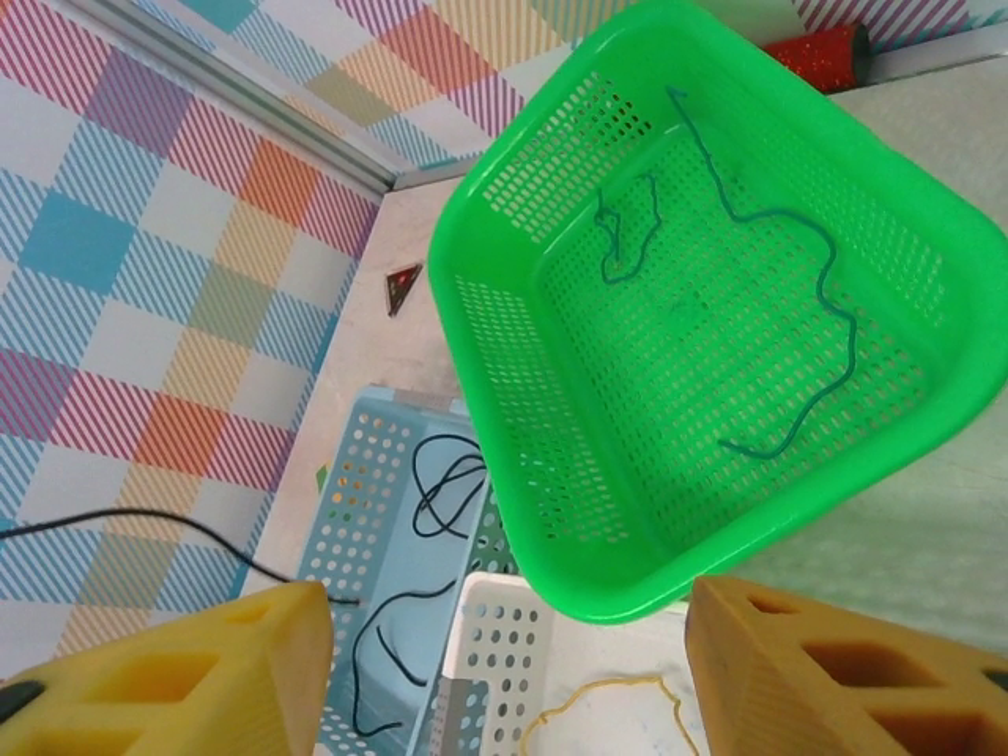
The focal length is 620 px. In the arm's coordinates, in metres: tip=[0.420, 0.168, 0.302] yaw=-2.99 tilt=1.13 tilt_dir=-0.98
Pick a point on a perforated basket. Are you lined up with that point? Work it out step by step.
Perforated basket: at (632, 255)
Spot straight below the gripper: (923, 679)
Offset right in the picture ≈ -0.110 m
Offset up in the picture ≈ 0.305 m
Picture right, in the arm's axes = (cos(yaw), sin(yaw)) = (cos(-2.99), sin(-2.99)) = (-0.989, -0.151)
Picture up, in the arm's axes = (-sin(yaw), cos(yaw)) = (0.151, -0.989)
Move = offset right × picture right + offset up × picture up = -0.110 × (-0.989, -0.151) + 0.305 × (0.151, -0.989) = (0.155, -0.285) m
Target = tip + move = (0.420, 0.168) + (0.155, -0.285) = (0.575, -0.117) m
Length of the move = √(0.155² + (-0.285)²) = 0.324 m
Lined up (within 0.02 m)? 0.324 ≥ 0.02, so no
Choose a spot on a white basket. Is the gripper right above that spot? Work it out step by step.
White basket: at (520, 657)
Spot straight below the gripper: (923, 679)
Offset right in the picture ≈ -0.224 m
Offset up in the picture ≈ 0.022 m
Picture right, in the arm's axes = (cos(yaw), sin(yaw)) = (cos(-2.99), sin(-2.99)) = (-0.989, -0.151)
Picture up, in the arm's axes = (-sin(yaw), cos(yaw)) = (0.151, -0.989)
Move = offset right × picture right + offset up × picture up = -0.224 × (-0.989, -0.151) + 0.022 × (0.151, -0.989) = (0.225, 0.012) m
Target = tip + move = (0.420, 0.168) + (0.225, 0.012) = (0.645, 0.180) m
Length of the move = √(0.225² + 0.012²) = 0.225 m
Lined up (within 0.02 m)? 0.225 ≥ 0.02, so no
